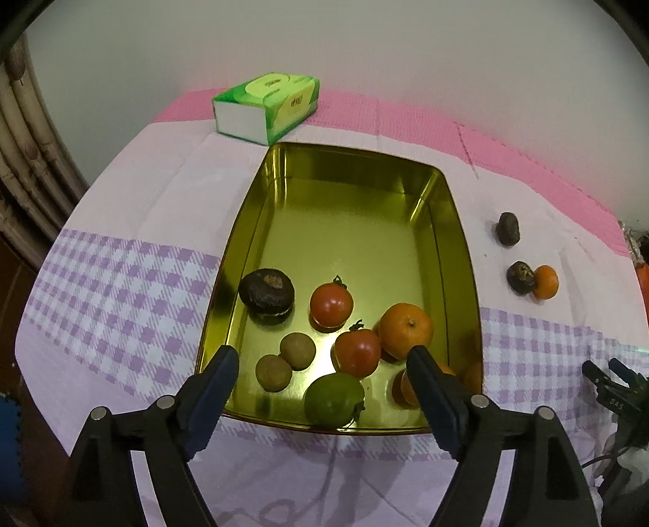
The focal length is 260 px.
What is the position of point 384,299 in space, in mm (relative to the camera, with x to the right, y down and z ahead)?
(49, 29, 205)

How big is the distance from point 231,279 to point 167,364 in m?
0.086

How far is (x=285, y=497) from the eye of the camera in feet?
0.398

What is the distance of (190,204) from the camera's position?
0.797 ft

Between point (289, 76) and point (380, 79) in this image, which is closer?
point (289, 76)

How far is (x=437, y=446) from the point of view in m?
0.145

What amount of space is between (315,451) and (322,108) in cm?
45.1

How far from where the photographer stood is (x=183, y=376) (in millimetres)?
159

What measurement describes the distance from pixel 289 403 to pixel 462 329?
136 mm

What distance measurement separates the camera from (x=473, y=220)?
0.267 meters

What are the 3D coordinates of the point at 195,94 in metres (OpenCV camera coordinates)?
(-0.268, -0.362, 0.411)

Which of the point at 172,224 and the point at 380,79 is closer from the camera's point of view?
the point at 172,224

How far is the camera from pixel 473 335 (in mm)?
151

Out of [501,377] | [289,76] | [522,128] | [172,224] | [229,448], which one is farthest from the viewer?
[522,128]

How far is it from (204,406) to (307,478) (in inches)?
4.80

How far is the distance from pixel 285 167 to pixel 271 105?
0.292 feet

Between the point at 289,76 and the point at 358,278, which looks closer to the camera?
the point at 358,278

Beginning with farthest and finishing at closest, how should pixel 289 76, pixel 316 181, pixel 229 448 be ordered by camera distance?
pixel 289 76 > pixel 316 181 > pixel 229 448

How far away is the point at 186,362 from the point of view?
16.5cm

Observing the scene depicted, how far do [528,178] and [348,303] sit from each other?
443 mm

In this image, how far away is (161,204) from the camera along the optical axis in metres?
0.242

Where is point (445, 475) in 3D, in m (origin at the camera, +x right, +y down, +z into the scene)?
(0.094, 0.160, 0.132)

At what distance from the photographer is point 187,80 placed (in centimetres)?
39.7
